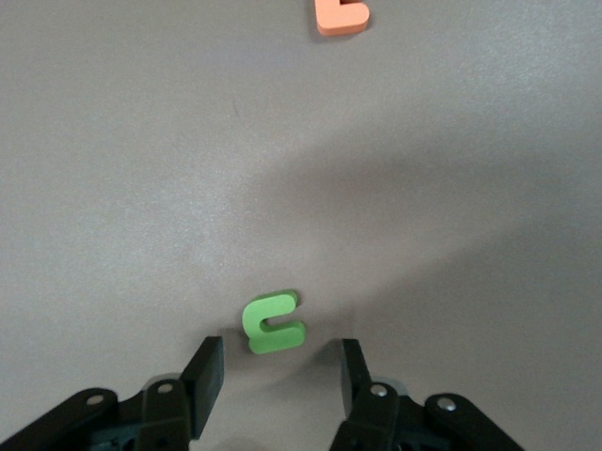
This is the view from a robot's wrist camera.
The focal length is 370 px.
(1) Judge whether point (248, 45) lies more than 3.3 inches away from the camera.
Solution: yes
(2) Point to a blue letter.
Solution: no blue letter in view
